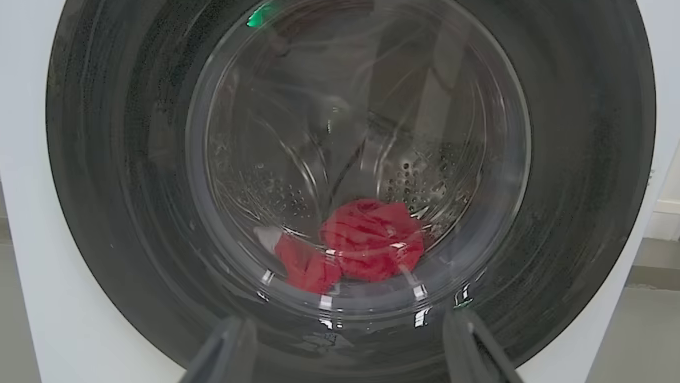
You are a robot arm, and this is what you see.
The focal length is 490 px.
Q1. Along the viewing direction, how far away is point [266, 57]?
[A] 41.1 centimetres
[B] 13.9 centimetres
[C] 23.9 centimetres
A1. A

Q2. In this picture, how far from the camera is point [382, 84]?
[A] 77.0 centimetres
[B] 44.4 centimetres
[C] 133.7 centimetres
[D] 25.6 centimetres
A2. B

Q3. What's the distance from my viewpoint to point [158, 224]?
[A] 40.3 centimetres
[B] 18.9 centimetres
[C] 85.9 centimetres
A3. A

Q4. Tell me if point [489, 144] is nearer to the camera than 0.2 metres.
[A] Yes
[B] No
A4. B

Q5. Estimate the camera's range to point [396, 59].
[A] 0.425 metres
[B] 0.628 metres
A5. A

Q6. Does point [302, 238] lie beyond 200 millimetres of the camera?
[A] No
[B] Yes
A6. B

